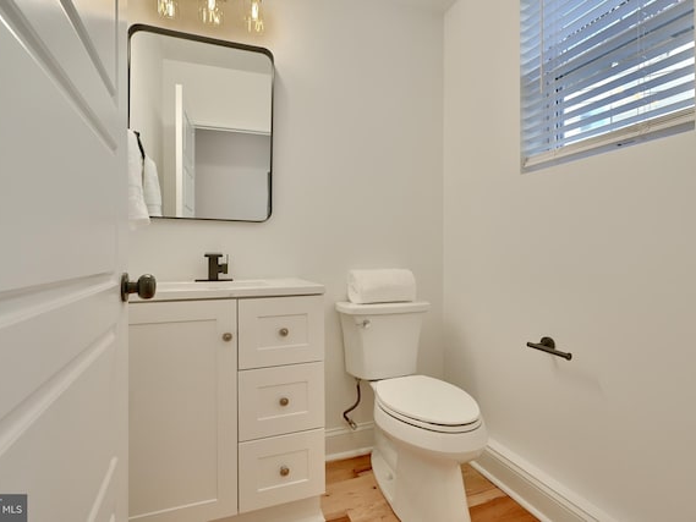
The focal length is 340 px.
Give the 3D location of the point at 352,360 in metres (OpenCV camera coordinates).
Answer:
(0.02, 0.47, 1.62)

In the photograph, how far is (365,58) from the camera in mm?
1762

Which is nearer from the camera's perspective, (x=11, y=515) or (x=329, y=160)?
(x=11, y=515)

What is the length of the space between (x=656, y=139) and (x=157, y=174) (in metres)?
1.75

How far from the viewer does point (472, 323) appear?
1.73 meters

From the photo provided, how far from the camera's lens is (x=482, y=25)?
5.42ft

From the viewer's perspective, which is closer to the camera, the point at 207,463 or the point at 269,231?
the point at 207,463

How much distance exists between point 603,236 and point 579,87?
0.58m

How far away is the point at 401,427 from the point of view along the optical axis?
1173 millimetres

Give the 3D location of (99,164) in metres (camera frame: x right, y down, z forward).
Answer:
(-0.41, -0.16, 0.55)

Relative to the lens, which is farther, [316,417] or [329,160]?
[329,160]

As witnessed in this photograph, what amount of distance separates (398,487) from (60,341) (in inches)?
51.6

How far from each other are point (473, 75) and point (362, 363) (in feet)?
4.96

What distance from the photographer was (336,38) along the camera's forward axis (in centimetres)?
170

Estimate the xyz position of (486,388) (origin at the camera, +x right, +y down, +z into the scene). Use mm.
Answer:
(653, 605, 1644)

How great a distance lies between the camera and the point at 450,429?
1.11 meters

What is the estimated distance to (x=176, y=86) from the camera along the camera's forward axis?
143 centimetres

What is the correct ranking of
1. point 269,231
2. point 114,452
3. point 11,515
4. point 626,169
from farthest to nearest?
1. point 269,231
2. point 626,169
3. point 114,452
4. point 11,515

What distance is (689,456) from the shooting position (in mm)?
966

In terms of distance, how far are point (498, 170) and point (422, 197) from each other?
425 mm

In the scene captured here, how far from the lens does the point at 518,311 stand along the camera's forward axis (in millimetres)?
1482

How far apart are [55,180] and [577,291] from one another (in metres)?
1.46

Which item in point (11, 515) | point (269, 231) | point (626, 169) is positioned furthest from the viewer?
point (269, 231)
